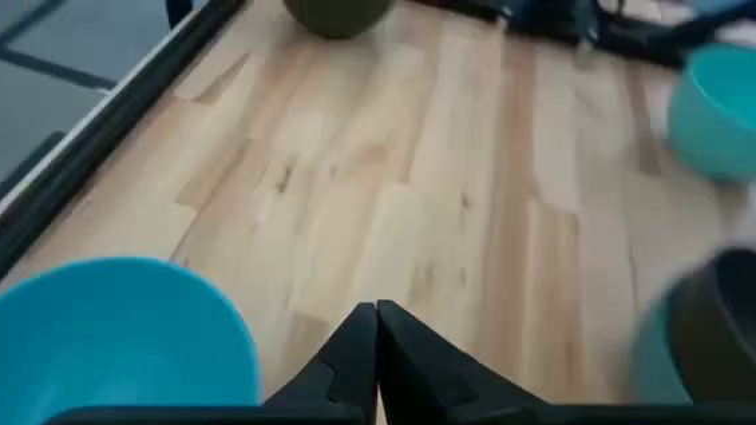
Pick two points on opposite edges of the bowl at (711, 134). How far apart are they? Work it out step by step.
Real size ~ 13.6 cm
Edges: (712, 44), (712, 177)
Apparent size = 177 - 44 = 133 px
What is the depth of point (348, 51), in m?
0.487
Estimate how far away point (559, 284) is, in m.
0.341
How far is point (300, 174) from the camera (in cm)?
37.6
